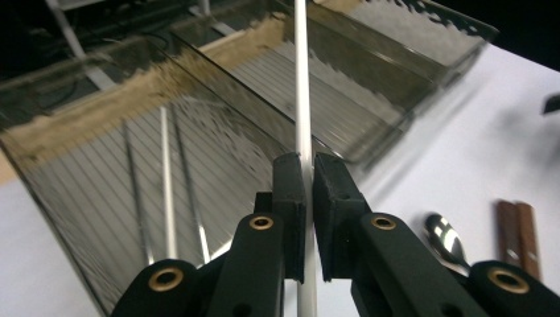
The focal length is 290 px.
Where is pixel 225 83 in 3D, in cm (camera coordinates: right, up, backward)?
(-5.5, 7.5, -28.7)

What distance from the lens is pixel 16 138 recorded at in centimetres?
27.2

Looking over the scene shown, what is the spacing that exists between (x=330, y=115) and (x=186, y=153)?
178mm

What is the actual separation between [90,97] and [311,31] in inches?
10.62

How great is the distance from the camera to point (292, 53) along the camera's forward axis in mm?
429

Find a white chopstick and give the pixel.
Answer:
[303, 79]

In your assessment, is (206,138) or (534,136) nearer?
(206,138)

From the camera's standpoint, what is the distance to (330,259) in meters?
0.079

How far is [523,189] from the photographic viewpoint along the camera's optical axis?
31.6cm

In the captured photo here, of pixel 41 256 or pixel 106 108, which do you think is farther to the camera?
pixel 106 108

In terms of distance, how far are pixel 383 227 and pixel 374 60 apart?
299 millimetres

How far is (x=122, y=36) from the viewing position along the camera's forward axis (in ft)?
5.098

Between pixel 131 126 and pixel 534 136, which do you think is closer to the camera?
pixel 131 126

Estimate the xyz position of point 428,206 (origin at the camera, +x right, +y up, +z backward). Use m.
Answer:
(0.152, -0.049, -0.292)

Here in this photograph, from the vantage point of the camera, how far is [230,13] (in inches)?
14.55

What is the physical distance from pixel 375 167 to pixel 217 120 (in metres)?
0.178

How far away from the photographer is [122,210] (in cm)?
26.2

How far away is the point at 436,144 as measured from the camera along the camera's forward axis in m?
0.346
